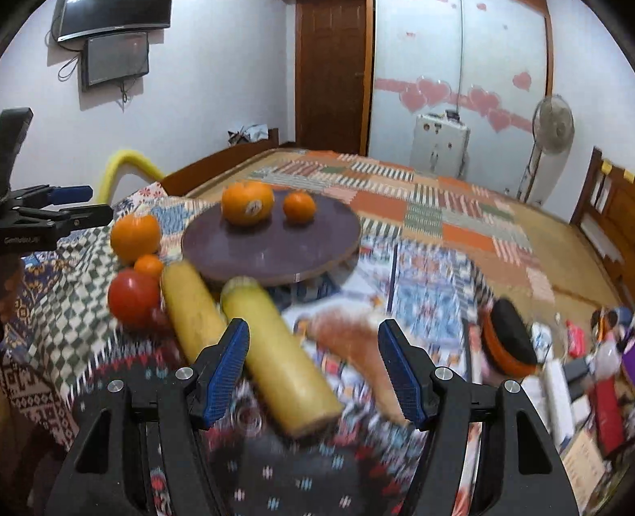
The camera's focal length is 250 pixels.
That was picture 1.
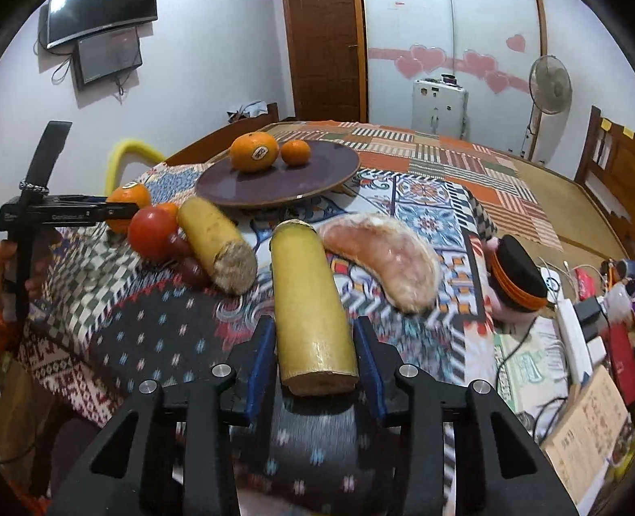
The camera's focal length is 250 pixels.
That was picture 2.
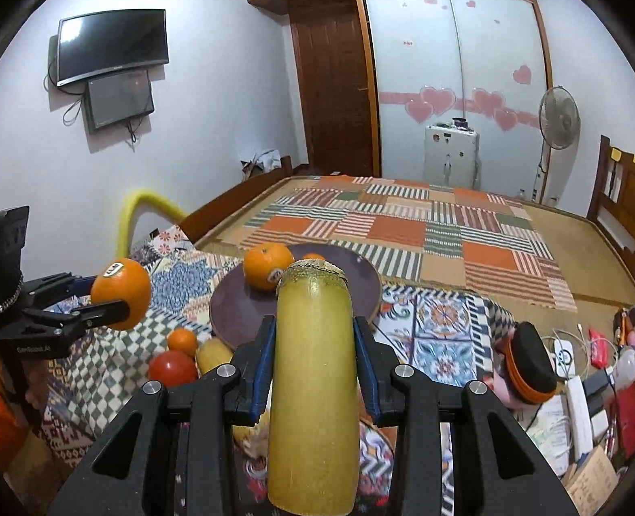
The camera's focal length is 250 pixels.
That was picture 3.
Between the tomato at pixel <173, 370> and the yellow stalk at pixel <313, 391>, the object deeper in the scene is the tomato.
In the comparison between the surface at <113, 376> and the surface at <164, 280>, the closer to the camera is the surface at <113, 376>.
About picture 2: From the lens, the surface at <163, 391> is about sixty-four millimetres away.
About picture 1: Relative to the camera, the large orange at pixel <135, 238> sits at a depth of two hundred twenty-two millimetres.
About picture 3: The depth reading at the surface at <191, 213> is eight hundred forty millimetres.
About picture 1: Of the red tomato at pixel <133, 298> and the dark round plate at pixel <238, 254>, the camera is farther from the dark round plate.
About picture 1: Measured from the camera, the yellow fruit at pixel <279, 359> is one hundred thirty millimetres away.
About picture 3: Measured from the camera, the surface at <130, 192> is one thousand sixty-two millimetres away.
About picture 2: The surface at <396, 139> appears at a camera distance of nine hundred eighty-two millimetres.
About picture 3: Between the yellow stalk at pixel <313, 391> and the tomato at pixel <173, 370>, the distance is one hundred fifty-seven millimetres.
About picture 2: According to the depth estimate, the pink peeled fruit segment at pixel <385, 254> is one hundred sixty-nine millimetres from the camera.
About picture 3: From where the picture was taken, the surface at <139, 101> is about eight hundred ninety-two millimetres away.
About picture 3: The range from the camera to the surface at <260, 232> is eight hundred ninety-three millimetres.
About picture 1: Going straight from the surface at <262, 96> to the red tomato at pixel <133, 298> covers two thousand five hundred twenty-two millimetres.
